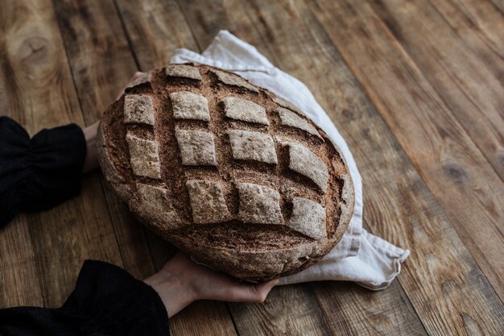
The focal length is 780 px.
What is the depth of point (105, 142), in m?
0.918
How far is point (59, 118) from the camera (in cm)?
110.5
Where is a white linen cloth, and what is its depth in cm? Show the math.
Pixel: (355, 241)
Edge pixels: (225, 31), (382, 287)
Size in the image = √((382 - 225)² + (287 - 31)²) = 300 px
True size ≈ 38.7 cm
Distance = focal length · true size / size in the image = 780 · 38.7 / 300 = 100.6 cm
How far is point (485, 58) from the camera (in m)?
1.193
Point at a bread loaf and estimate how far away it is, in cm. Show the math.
Pixel: (226, 170)
Edge pixels: (110, 107), (340, 235)
Size in the image = √((340 - 110)² + (235 - 107)²) = 263 px
True size ≈ 29.8 cm
Distance = focal length · true size / size in the image = 780 · 29.8 / 263 = 88.4 cm
